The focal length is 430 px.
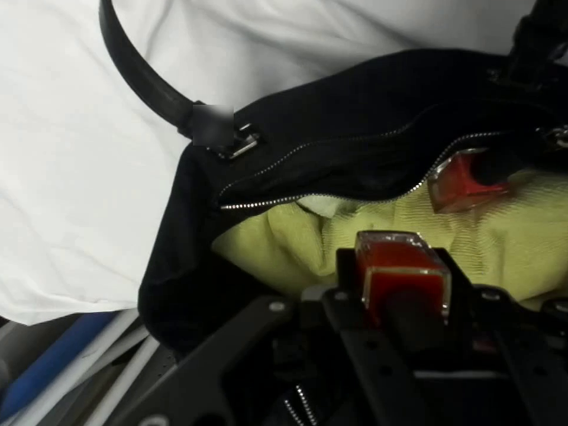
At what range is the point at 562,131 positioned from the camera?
18.5cm

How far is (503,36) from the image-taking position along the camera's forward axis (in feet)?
0.785

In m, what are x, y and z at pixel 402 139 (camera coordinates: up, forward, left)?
(0.037, 0.213, -0.059)

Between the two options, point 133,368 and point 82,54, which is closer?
point 82,54

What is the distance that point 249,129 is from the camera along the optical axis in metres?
0.203

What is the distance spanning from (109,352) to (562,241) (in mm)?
845

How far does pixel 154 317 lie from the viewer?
8.03 inches

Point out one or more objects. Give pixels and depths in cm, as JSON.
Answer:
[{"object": "yellow-green fabric", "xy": [524, 254], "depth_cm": 24.8}]

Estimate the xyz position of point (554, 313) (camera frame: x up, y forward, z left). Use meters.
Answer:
(-0.027, 0.113, -0.074)

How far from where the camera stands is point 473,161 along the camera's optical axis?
0.225 meters

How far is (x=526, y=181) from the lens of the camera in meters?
0.218

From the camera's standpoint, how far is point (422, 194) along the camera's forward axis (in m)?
0.264

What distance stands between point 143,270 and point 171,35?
250mm

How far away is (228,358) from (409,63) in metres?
0.140

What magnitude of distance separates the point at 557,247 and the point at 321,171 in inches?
5.74

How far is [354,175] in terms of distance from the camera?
23.1 centimetres

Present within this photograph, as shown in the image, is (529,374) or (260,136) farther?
(260,136)

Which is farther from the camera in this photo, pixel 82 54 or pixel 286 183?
pixel 82 54
